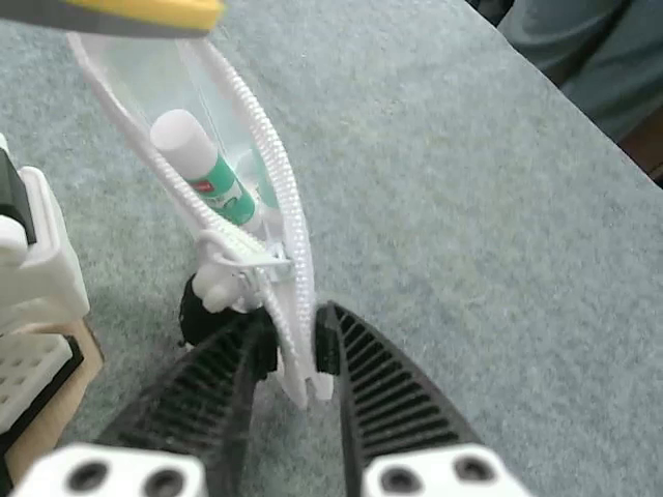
<question>Camera distance of point (217, 353)?</question>
<answer>approximately 10.9 cm</answer>
<question>Using depth, how far is point (423, 163) from point (624, 127)?</question>
<answer>approximately 70.6 cm</answer>
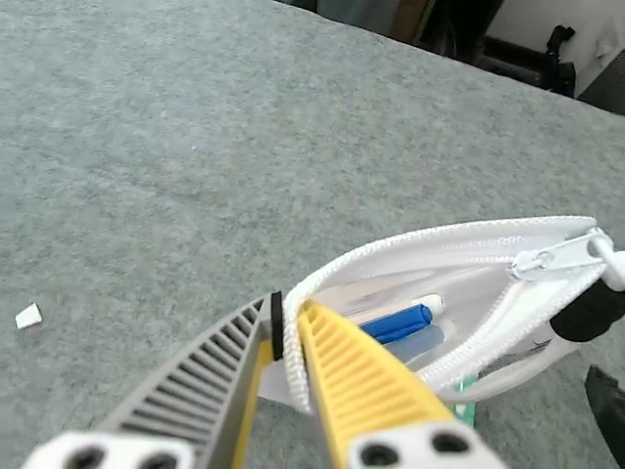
<question>Camera distance of point (544, 429)?</question>
<answer>approximately 31.8 cm</answer>
<question>Using depth, how far is the blue pen at (391, 323) from the pouch at (459, 245)?</question>
<answer>approximately 3.6 cm</answer>
